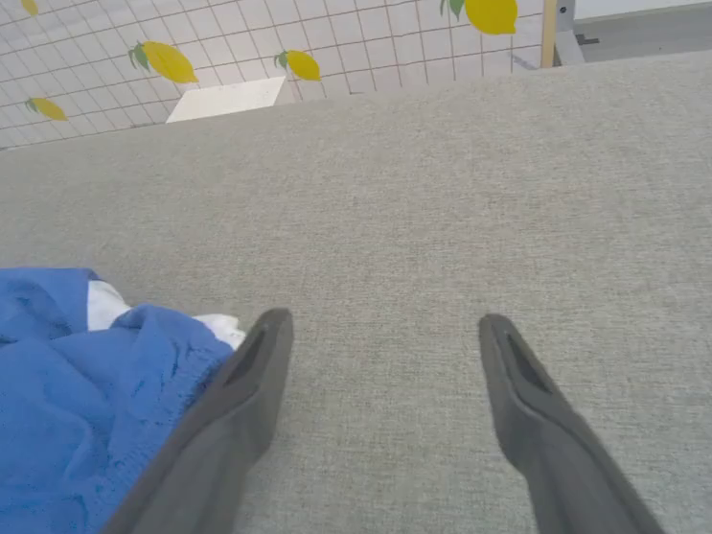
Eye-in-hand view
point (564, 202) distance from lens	9.4 inches
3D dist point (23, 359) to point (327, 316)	4.9 inches
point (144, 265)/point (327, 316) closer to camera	point (327, 316)
